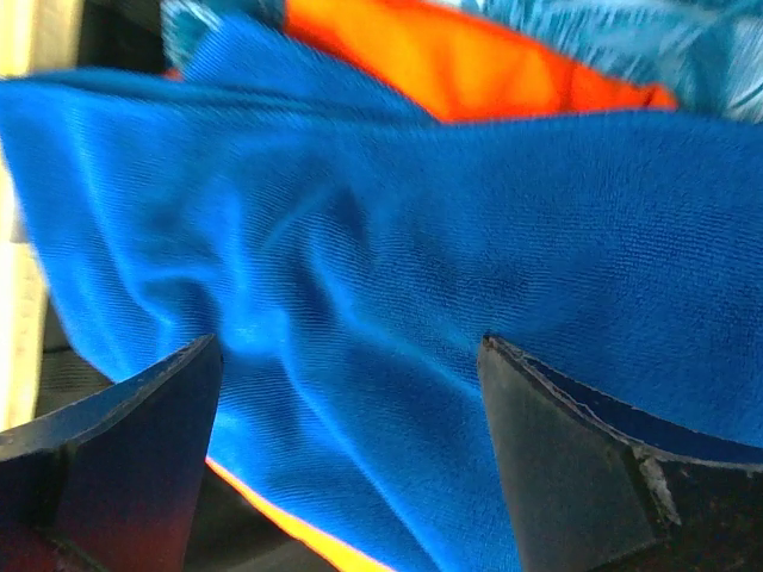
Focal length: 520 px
Compared with the jaws, the blue garment at 518,238 is off to the right.
Relative to the camera, the blue garment at 518,238 sits at a depth of 0.150 m.
